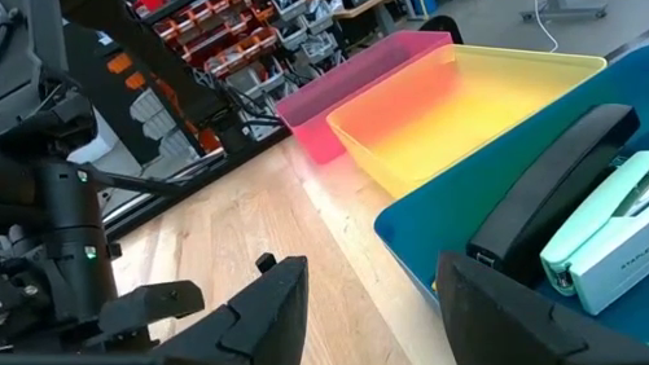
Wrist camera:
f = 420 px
The mint stapler @ 633,219 lies at roughly 9.1 inches from the camera.
The segment joining the spot at pixel 339,11 and the spot at pixel 453,342 has a length of 96.9 inches.
Of the spot at pixel 149,268 and the black stapler @ 551,193, the camera is farther from the spot at pixel 149,268.
The estimated depth of the spot at pixel 155,316 from the camera is 9.1 inches.
From the viewpoint of this photo, the spot at pixel 317,95 is 28.7 inches away.
